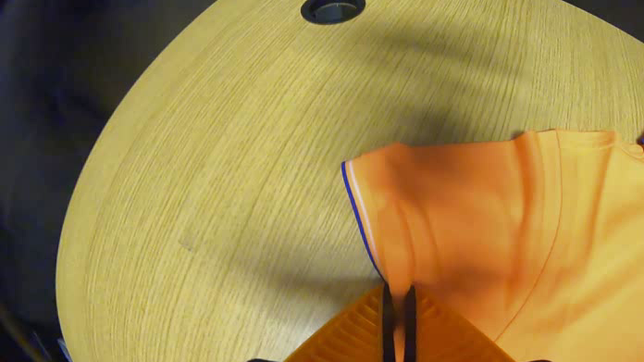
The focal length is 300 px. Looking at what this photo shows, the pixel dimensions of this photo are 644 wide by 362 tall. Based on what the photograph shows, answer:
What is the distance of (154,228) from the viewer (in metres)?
0.19

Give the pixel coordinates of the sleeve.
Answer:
(400, 218)

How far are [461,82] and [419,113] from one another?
4.1 centimetres

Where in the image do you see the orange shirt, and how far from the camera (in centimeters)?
(548,237), 12.8 centimeters

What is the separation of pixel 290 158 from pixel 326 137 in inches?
1.04

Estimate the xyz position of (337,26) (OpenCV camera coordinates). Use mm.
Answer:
(5, -140, 209)

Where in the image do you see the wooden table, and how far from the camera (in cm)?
(224, 163), 19.0 cm

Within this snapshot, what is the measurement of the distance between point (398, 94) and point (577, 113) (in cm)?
13.0

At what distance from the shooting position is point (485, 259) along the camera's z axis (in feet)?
0.44

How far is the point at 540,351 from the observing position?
10.9cm

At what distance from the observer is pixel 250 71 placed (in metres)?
0.21

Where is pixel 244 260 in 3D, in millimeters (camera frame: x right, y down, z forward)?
(-48, 52, 165)

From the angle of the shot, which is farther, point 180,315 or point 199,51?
point 199,51

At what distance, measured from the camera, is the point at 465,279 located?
0.443 feet

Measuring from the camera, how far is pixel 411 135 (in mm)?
165

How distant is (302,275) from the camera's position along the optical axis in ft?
0.51

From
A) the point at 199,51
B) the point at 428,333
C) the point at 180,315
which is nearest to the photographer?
the point at 428,333

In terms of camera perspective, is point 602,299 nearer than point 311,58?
Yes

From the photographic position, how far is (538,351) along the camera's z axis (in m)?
0.11

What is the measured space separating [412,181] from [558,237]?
9.6cm
